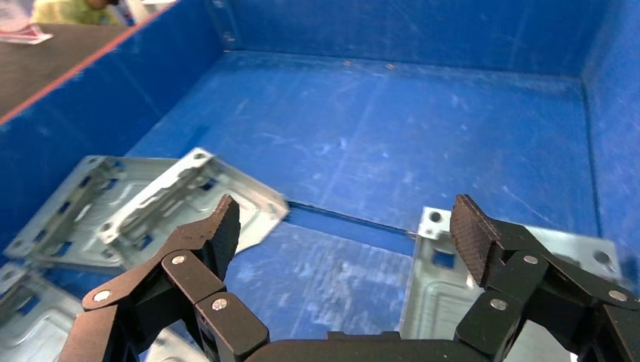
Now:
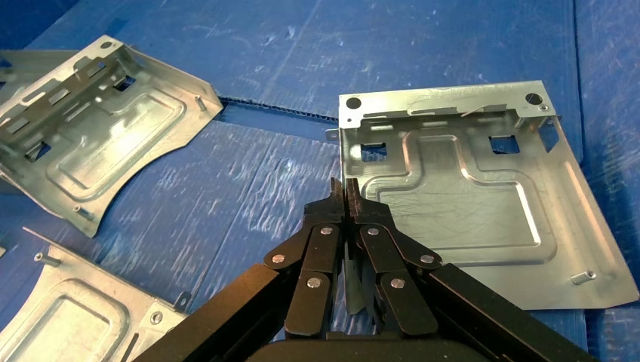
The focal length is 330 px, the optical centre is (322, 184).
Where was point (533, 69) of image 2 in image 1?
[552, 182]
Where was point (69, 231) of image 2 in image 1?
hidden
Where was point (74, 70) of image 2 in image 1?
[177, 178]
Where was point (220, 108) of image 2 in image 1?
[286, 210]
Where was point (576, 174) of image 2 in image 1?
hidden
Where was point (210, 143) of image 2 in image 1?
[279, 242]
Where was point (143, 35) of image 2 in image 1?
[222, 140]
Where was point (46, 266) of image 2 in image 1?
[152, 344]
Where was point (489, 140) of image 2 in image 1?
hidden
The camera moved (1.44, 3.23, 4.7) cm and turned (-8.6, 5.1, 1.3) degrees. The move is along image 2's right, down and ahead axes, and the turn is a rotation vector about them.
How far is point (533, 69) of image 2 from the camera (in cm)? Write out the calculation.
Match in image 1: (552, 182)
Lens distortion: small
Corrected for the turn = (552, 182) rotated by (8.6, -5.1, -1.3) degrees = (513, 129)
Disparity in y = 129 - 69 = 60 px
Pixels from centre = 129 - 184 = -55 px
Depth = (focal length * move down - pixels from centre * move ahead) / disparity = (330 * 3.23 - (-55) * 4.7) / 60 = (1065.9 - (-258.5)) / 60 = 1324.4 / 60 = 22.1 cm
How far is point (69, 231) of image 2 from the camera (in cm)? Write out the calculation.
Match in image 1: hidden, so can't triangulate
Estimated depth: about 18.0 cm
